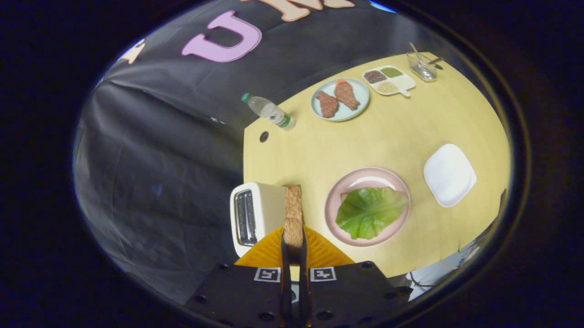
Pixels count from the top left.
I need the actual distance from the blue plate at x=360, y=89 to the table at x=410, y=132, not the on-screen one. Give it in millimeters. 241 mm
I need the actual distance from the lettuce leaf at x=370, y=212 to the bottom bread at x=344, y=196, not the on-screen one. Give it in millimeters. 82 mm
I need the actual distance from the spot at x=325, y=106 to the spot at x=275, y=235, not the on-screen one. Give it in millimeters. 479 mm
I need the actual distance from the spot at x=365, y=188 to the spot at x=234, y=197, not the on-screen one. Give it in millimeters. 330 mm
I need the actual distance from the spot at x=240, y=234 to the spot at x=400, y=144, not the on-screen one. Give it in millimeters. 486 mm
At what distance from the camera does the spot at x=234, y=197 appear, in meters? 0.370 m
